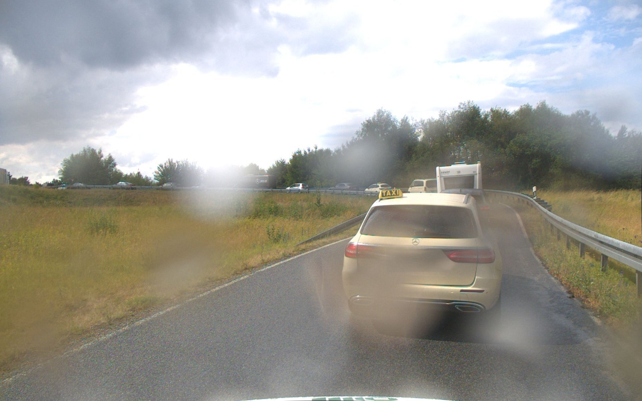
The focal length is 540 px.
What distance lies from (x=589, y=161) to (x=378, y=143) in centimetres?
2698

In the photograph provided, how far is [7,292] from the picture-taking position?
339 inches

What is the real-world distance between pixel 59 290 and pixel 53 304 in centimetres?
125

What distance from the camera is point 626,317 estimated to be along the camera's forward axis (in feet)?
20.0

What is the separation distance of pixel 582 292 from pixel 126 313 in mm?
6369

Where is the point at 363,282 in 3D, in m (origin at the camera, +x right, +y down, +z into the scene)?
(0.40, 0.86, 5.75)

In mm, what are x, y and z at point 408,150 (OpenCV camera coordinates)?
(11734, -6339, 76970)

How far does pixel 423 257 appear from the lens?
5.64 metres

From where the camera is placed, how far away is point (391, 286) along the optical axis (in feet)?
18.6

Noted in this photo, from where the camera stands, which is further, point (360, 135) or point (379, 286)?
point (360, 135)

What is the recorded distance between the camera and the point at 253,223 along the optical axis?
77.7 feet

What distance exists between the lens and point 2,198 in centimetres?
7951

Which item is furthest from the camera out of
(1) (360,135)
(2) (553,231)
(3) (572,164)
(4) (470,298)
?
(1) (360,135)

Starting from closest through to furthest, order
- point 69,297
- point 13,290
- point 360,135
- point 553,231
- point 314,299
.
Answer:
1. point 314,299
2. point 69,297
3. point 13,290
4. point 553,231
5. point 360,135

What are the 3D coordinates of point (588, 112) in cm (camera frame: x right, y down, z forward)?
(3309, -1024, 6808)

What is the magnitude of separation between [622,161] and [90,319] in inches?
2671

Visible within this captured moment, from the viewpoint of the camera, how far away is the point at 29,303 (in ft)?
25.4

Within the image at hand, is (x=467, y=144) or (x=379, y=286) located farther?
(x=467, y=144)

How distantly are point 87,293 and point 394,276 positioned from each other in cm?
541

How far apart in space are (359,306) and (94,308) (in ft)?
12.9

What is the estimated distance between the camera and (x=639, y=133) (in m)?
68.6

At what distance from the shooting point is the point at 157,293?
313 inches
